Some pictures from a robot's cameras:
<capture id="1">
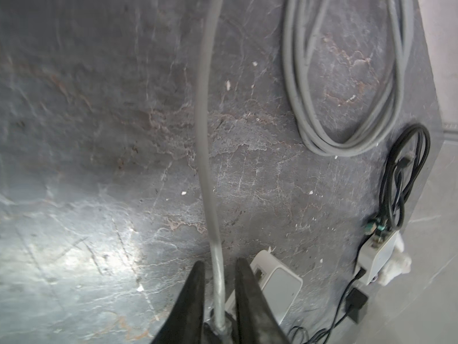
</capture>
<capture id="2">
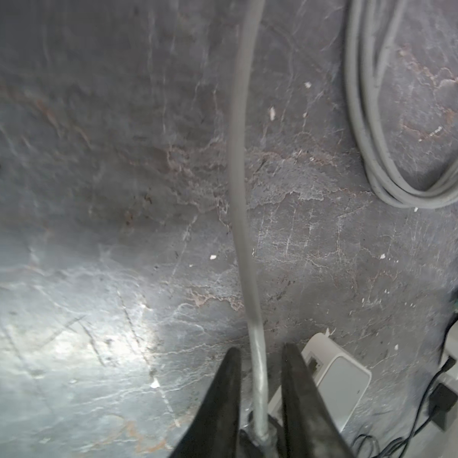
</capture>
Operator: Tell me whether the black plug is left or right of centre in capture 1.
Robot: Right.
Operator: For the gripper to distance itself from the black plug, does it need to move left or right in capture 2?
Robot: Left.
